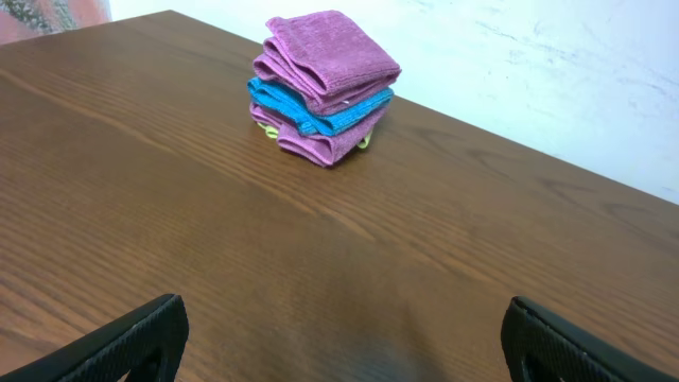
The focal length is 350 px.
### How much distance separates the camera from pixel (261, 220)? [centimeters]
31.7cm.

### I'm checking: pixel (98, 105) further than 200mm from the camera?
Yes.

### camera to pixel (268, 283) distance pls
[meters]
0.269m.

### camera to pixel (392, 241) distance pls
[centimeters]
33.6cm.

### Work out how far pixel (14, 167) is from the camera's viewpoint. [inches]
11.6in.

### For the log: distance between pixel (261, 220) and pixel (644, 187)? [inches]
25.3in.

